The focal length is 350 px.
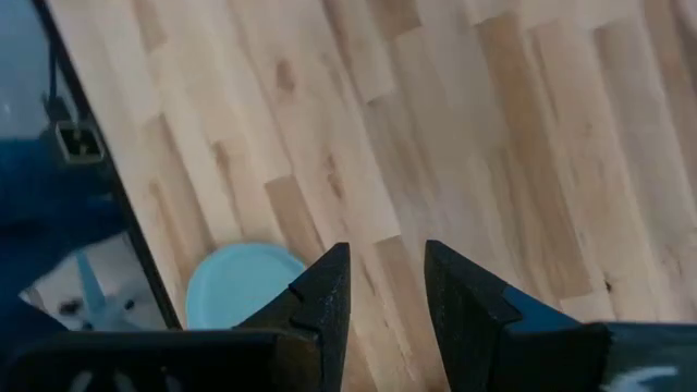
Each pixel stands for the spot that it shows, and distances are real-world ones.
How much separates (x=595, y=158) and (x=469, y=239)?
5.54 inches

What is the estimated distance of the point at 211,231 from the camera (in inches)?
17.06

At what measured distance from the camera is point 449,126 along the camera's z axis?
358 millimetres

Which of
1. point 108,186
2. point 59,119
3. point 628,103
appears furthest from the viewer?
point 108,186

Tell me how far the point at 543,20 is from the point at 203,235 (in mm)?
436

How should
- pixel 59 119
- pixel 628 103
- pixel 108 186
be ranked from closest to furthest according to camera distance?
pixel 628 103 → pixel 59 119 → pixel 108 186

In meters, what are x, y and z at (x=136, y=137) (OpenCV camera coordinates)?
(-0.269, -0.073, 0.431)

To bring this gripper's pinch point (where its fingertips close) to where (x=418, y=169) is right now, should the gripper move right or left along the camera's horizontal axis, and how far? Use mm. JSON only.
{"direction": "right", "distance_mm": 56}

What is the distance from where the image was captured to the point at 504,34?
33.4 cm

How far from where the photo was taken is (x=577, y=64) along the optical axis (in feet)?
1.069

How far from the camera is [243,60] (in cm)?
38.9

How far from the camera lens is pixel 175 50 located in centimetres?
40.3

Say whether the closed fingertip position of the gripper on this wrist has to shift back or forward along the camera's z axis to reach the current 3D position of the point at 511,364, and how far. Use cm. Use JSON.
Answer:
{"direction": "back", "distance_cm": 5.1}

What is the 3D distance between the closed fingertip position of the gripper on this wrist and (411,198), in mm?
274

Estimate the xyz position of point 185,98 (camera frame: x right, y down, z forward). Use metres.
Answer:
(-0.198, -0.115, 0.410)

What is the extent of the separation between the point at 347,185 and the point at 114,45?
0.327m

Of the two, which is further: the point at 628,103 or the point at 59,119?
the point at 59,119

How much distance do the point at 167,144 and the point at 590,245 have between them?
0.482 metres

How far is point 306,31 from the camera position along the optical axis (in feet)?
1.215

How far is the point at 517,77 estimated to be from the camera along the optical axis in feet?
1.109

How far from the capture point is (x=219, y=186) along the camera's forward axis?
0.421m

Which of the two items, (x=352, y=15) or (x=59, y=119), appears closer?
(x=352, y=15)

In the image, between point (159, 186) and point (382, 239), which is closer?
point (382, 239)

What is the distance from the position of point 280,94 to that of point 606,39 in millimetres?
319

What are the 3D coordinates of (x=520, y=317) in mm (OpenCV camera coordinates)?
(29, 21, 62)

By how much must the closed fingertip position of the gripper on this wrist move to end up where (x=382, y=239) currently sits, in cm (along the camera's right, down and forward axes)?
(2.0, 2.8, 28.3)

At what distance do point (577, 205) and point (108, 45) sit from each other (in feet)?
1.817
